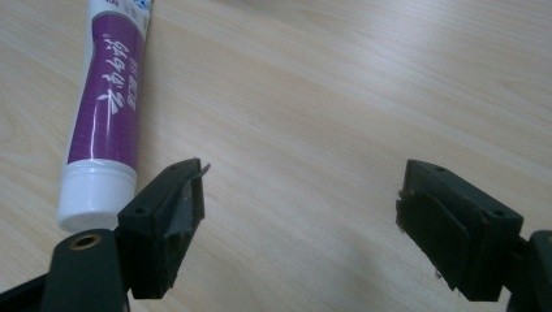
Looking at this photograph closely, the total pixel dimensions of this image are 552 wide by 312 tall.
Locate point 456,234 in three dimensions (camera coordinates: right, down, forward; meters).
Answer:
(0.045, 0.020, 0.070)

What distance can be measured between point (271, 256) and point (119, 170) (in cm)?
7.7

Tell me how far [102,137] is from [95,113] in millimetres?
13

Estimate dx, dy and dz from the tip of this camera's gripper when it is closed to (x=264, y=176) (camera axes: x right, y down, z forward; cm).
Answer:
(-1.4, 0.4, 3.5)

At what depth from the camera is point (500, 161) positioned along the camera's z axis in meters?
0.150

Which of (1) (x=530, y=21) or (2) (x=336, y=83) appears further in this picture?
(1) (x=530, y=21)

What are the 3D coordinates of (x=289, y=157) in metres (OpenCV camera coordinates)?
(0.008, 0.001, 0.153)

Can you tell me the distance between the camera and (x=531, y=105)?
168mm

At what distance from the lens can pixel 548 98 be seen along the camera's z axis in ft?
0.560

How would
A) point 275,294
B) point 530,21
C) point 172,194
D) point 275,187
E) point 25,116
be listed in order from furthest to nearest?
point 530,21, point 25,116, point 275,187, point 275,294, point 172,194

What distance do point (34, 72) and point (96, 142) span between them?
0.116 metres

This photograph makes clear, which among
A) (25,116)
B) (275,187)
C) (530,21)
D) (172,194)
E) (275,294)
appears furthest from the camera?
(530,21)

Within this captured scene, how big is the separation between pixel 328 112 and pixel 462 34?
12.7 centimetres

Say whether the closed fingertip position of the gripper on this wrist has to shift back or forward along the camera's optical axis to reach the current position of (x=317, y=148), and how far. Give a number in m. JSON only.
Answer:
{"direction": "forward", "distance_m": 0.043}

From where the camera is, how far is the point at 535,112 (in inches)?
6.52

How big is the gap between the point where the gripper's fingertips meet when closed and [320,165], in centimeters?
4.1

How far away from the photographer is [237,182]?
14.5cm

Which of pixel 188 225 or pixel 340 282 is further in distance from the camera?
pixel 340 282

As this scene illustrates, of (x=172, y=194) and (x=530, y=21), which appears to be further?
(x=530, y=21)

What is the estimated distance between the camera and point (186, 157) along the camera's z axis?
6.03 inches

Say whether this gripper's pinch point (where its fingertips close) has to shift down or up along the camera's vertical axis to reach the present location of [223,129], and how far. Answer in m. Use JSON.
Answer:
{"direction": "up", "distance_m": 0.022}

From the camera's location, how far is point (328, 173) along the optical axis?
0.484 ft

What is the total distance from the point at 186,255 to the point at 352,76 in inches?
5.65

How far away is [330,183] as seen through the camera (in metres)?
0.145

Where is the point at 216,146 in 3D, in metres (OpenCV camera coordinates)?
(-0.032, -0.005, 0.157)

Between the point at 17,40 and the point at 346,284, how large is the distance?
272mm

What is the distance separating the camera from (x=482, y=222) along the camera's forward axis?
0.207 ft
